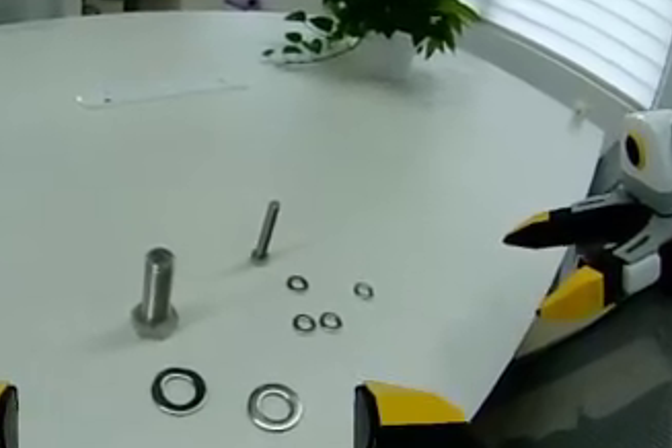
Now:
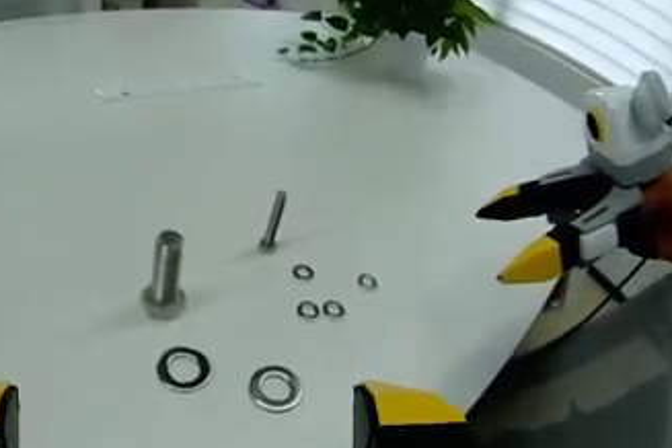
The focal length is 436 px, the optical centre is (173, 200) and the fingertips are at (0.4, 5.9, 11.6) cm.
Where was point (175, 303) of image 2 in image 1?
[167, 321]
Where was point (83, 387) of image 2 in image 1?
[75, 410]
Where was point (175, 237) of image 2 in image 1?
[166, 255]
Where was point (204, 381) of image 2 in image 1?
[200, 402]
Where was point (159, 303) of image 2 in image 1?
[150, 322]
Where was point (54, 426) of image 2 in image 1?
out of view
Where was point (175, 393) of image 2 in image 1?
[171, 416]
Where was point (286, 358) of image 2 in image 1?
[284, 375]
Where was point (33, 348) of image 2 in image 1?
[24, 362]
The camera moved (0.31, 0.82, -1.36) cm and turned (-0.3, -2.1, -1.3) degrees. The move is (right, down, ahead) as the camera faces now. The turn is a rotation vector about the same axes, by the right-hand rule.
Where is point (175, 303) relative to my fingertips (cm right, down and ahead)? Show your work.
In image 1: (167, 321)
Lens distortion: small
Corrected for the turn = (167, 321) rotated by (0.3, 2.1, 1.3) degrees = (180, 319)
Parallax in y = 319 − 303 = 16 px
Pixels from centre = 319 − 200 = 119 px
Depth = (focal length × move down − pixels from centre × move ahead) ÷ parallax = (436 × 0.82 − 119 × (-1.36)) ÷ 16 = (357.52 − (-161.84)) ÷ 16 = 519.36 ÷ 16 = 32.5 cm
Right of the camera = (x − centre x) × depth ÷ focal length = (175 − 173) × 32.5 ÷ 436 = 0.1 cm
Down from the camera = (y − centre y) × depth ÷ focal length = (303 − 200) × 32.5 ÷ 436 = 7.7 cm
From the fingertips = (right, down, depth) − fingertips = (0.1, 7.7, 32.5) − (0.4, 5.9, 11.6) = (-0.3, 1.8, 20.9) cm
Would the fingertips close on that exact spot? no
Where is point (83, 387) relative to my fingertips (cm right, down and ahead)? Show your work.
In image 1: (75, 410)
Lens distortion: too large to triangulate
Depth by eye ≈ 26.0 cm
Right of the camera ≈ -5.9 cm
Down from the camera ≈ 12.1 cm
From the fingertips = (right, down, depth) − fingertips = (-5.9, 12.1, 26.0) − (0.4, 5.9, 11.6) = (-6.3, 6.2, 14.4) cm
Would the fingertips close on that exact spot? no
